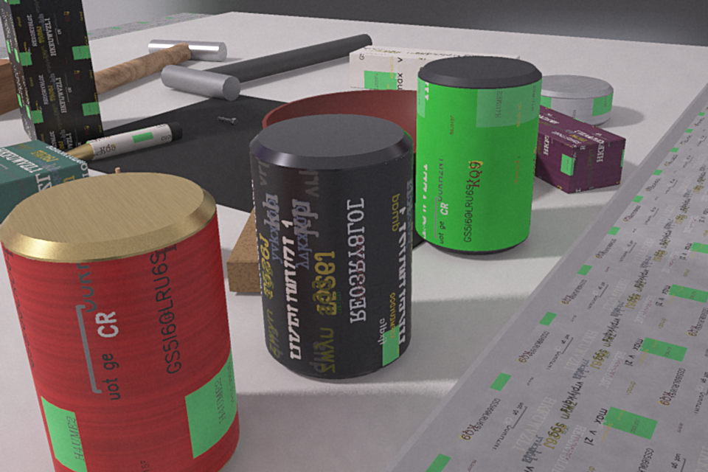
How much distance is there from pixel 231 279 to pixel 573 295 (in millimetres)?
1543

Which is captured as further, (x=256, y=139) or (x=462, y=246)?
(x=462, y=246)

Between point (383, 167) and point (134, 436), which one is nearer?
point (134, 436)

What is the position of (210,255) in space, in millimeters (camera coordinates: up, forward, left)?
(-7, 265, 51)

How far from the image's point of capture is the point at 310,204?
0.314 metres

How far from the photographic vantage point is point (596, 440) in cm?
135.4

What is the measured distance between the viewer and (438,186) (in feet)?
1.492

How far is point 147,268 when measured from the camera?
242 millimetres

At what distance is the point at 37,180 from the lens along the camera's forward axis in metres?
0.544

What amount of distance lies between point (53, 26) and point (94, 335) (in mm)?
484

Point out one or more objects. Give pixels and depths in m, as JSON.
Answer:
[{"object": "marker", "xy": [128, 141], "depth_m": 0.664}, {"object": "can", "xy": [334, 242], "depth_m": 0.320}]

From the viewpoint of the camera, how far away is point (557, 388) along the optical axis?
58.99 inches

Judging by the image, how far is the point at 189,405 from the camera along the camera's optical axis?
0.270 metres

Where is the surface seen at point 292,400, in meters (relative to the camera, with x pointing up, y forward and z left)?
(-0.074, 0.341, 0.028)

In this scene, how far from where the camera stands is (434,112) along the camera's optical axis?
0.440 metres

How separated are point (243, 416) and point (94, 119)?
1.464ft

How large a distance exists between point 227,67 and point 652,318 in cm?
125.5

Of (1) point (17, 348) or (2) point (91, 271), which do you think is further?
(1) point (17, 348)
